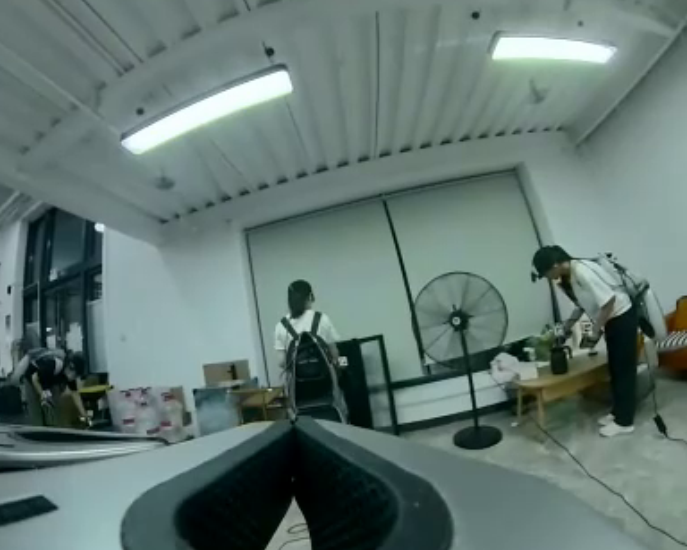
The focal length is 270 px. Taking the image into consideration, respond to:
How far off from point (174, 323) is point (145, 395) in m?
0.943

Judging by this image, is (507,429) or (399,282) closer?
(507,429)

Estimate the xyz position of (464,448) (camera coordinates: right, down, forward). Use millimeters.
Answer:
(1005, 1352, 1908)

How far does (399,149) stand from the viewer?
287.7cm

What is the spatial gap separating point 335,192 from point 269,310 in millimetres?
1514

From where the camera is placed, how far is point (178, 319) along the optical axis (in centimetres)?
287.3

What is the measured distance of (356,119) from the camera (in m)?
2.269

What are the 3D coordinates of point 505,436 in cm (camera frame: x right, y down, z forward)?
(137.2, 128.1, 192.9)

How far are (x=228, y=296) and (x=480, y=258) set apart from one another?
2.850m

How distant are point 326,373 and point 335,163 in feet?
7.323

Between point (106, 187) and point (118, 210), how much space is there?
329 mm

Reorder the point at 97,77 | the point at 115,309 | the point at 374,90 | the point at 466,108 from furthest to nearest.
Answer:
the point at 115,309 → the point at 466,108 → the point at 374,90 → the point at 97,77

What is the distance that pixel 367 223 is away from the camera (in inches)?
121.52

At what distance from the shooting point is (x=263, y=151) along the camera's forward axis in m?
2.381

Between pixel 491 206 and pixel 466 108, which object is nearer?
pixel 466 108

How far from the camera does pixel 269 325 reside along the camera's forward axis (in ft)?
9.743

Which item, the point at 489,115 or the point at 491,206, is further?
the point at 491,206

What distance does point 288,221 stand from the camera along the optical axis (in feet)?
10.355

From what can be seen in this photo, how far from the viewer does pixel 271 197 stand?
9.724 feet

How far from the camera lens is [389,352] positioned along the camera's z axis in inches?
111.29

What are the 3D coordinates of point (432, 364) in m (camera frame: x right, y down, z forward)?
(0.947, 0.925, 2.784)

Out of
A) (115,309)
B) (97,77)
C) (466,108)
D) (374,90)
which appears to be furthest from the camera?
(115,309)

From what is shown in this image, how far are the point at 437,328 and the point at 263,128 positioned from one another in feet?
7.299
